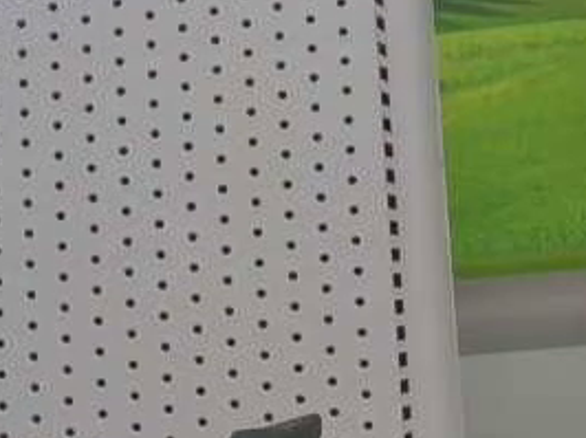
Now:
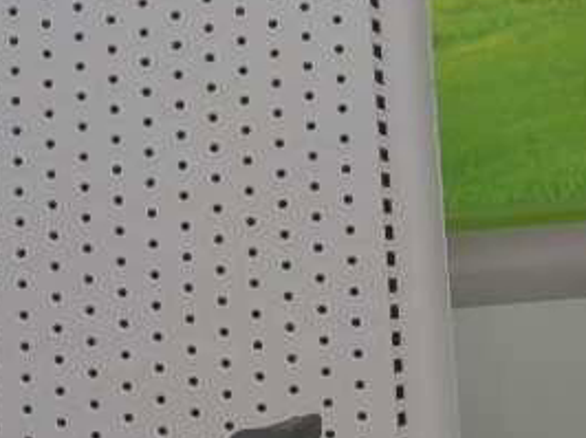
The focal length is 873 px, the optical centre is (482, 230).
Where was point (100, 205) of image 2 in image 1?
[112, 308]
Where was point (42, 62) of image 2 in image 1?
[55, 164]
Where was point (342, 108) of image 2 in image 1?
[354, 209]
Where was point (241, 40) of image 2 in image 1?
[252, 141]
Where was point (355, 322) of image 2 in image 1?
[368, 423]
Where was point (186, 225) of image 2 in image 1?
[198, 327]
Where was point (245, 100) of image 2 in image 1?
[257, 201]
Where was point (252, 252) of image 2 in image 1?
[264, 354]
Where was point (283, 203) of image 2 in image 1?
[295, 305]
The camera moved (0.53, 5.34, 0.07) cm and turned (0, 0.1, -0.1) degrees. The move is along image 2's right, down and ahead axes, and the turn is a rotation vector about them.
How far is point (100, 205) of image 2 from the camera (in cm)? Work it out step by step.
Same point in image 1: (112, 308)
Lens distortion: small
Without the rotation = (112, 308) rotated by (0, -0.1, 0.1) degrees = (110, 307)
Parallax in y = 307 - 205 = 102 px
Pixels from centre = 307 - 230 = 77 px
Depth = (focal length × move down - pixels from centre × move ahead) / parallax = (873 × 5.34 - 77 × 0.07) / 102 = (4661.82 - 5.39) / 102 = 4656.43 / 102 = 45.7 cm
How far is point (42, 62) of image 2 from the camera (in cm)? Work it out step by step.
Same point in image 1: (55, 164)
Lens distortion: small
Without the rotation = (55, 164) rotated by (0, -0.1, 0.1) degrees = (53, 163)
Parallax in y = 163 - 62 = 101 px
Pixels from centre = 163 - 230 = -67 px
Depth = (focal length × move down - pixels from centre × move ahead) / parallax = (873 × 5.34 - (-67) × 0.07) / 101 = (4661.82 - (-4.69)) / 101 = 4666.51 / 101 = 46.2 cm
